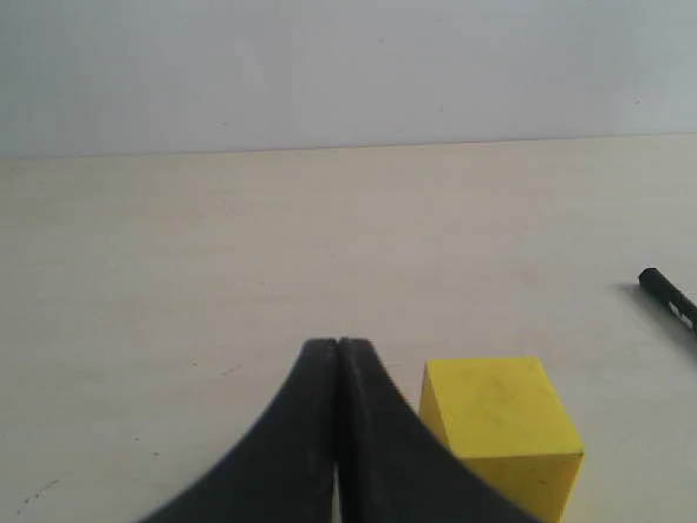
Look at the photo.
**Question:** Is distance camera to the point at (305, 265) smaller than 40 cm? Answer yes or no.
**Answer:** no

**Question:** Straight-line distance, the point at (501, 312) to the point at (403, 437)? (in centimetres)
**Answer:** About 36.1 cm, straight-line.

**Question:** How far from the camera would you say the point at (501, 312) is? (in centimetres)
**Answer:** About 42.8 cm.

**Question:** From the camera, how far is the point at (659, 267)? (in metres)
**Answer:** It's 0.474 m away.

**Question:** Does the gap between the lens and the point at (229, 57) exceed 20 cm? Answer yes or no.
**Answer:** yes

